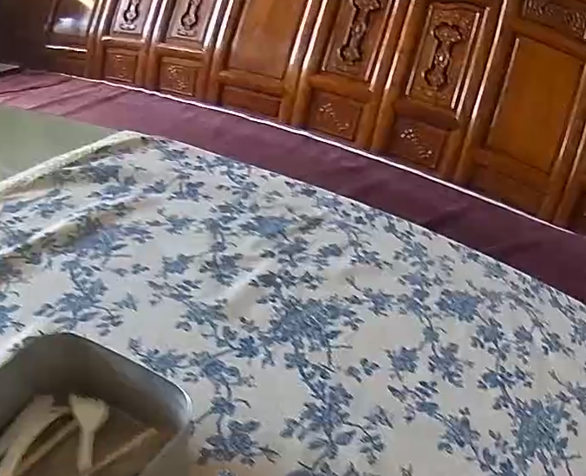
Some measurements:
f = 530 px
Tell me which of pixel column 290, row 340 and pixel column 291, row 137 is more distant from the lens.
pixel column 291, row 137
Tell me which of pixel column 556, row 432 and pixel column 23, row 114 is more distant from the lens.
pixel column 23, row 114
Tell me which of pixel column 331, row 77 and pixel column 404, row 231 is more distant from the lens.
pixel column 331, row 77
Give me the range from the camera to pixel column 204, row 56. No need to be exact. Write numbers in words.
one hundred forty-seven centimetres
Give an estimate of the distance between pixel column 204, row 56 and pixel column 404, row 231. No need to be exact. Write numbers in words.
one hundred two centimetres
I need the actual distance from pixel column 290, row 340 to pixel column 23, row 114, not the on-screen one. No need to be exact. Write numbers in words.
seventy-three centimetres
